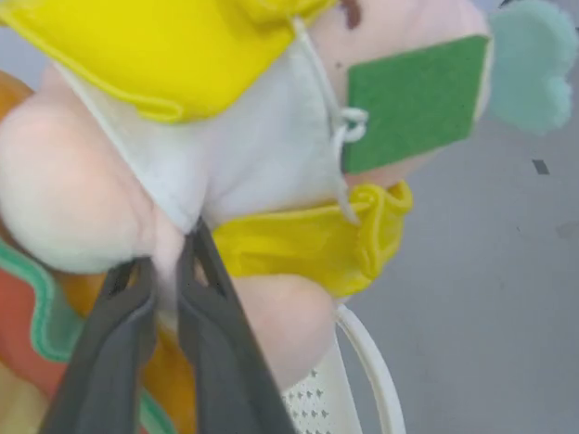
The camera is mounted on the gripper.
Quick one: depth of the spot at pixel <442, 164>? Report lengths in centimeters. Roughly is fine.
approximately 58 cm

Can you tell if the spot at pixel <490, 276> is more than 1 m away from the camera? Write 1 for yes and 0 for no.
0

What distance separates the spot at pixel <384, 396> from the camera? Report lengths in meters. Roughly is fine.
approximately 0.27 m

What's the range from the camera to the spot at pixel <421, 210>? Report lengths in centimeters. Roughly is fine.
approximately 54 cm

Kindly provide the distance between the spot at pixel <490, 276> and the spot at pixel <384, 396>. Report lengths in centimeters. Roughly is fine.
approximately 31 cm

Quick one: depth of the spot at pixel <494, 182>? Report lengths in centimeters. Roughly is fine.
approximately 59 cm

